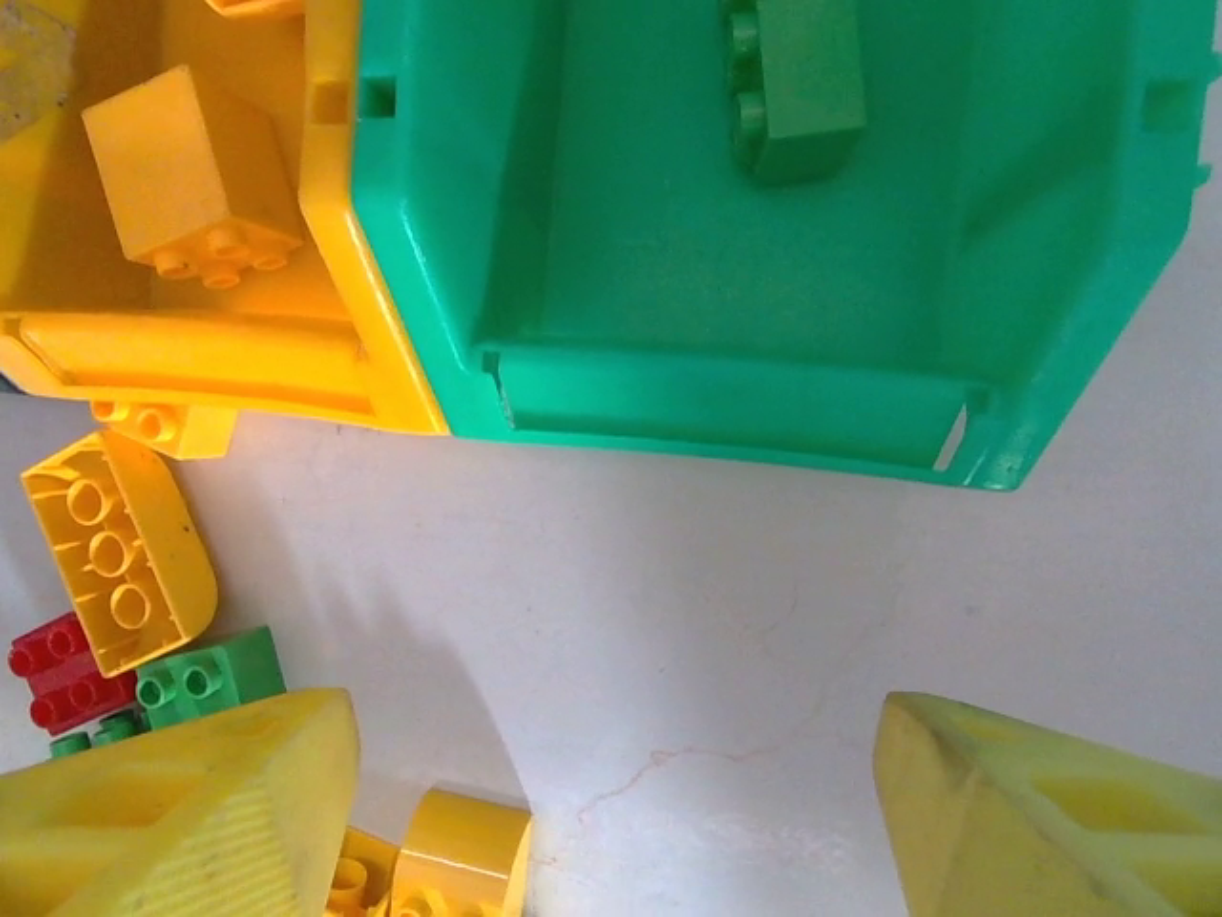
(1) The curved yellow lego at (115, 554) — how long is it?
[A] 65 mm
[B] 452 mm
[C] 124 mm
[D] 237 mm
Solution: [A] 65 mm
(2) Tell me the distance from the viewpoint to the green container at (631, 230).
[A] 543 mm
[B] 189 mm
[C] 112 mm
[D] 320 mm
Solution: [B] 189 mm
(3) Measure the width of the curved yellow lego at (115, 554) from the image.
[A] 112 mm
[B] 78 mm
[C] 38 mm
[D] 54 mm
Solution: [C] 38 mm
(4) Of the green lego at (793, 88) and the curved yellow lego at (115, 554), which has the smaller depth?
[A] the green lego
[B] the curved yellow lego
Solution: [A] the green lego
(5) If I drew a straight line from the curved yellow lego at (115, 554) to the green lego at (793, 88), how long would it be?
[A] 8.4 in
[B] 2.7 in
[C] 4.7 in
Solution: [A] 8.4 in
